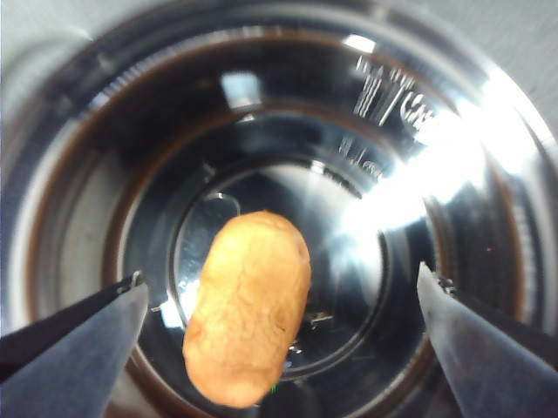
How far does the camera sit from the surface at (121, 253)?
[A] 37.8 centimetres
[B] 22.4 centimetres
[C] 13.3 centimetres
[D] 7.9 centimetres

B

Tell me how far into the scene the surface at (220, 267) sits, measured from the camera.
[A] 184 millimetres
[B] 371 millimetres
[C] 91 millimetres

A

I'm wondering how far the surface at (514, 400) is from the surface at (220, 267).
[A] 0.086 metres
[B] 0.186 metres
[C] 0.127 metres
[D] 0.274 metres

C

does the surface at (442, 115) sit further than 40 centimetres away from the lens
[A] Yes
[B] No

B

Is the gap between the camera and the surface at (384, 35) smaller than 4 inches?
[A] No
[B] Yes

A

